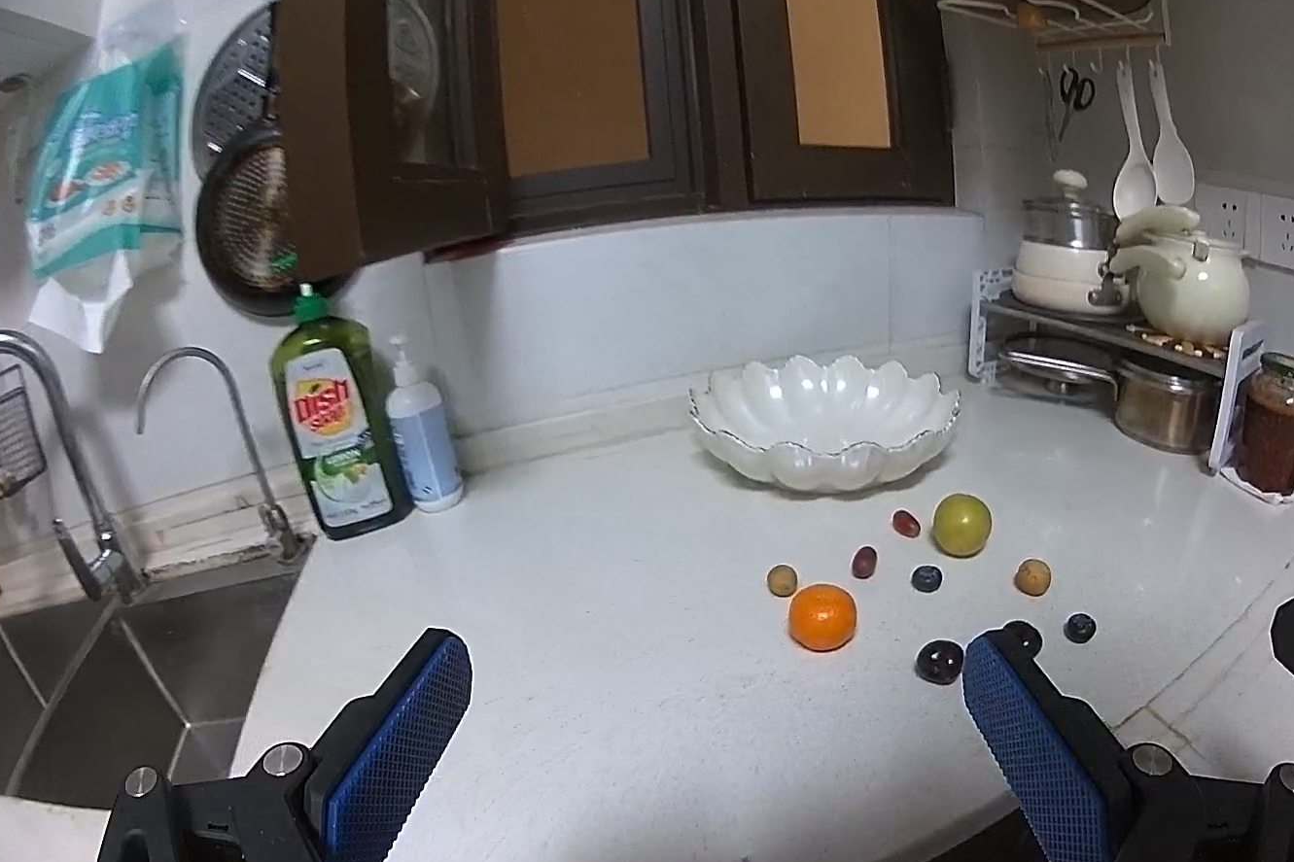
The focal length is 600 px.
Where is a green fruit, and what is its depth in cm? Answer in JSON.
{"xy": [963, 524], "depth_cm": 43.4}
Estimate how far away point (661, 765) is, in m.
0.30
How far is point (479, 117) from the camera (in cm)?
51.8
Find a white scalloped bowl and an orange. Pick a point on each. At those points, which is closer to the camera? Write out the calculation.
White scalloped bowl: pixel (839, 414), depth ≈ 70.4 cm
Orange: pixel (822, 616), depth ≈ 36.5 cm
Depths: 36.5 < 70.4
Closer to the camera: orange
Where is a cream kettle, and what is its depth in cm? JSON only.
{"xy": [1190, 287], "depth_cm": 49.6}
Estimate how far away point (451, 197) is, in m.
0.47
